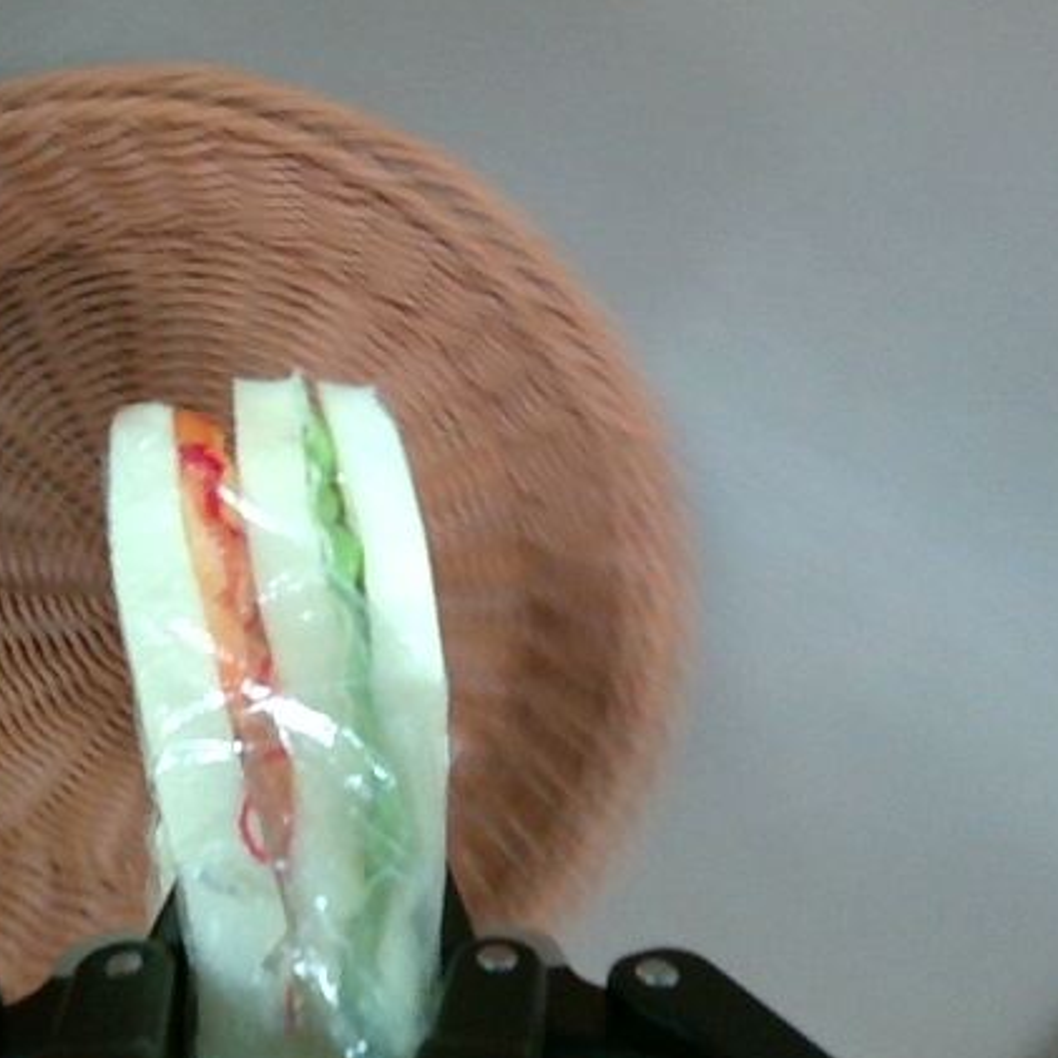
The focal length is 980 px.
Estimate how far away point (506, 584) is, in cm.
30.2
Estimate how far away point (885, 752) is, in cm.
33.4
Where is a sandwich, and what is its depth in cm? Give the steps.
Pixel: (270, 554)
Opposite edges: (147, 760), (446, 716)
Size in the image = √((446 − 147)² + (760 − 716)²) = 302 px
True size ≈ 3.8 cm
Depth = focal length × true size ÷ size in the image = 980 × 3.8 ÷ 302 = 12.3 cm
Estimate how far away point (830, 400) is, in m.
0.315
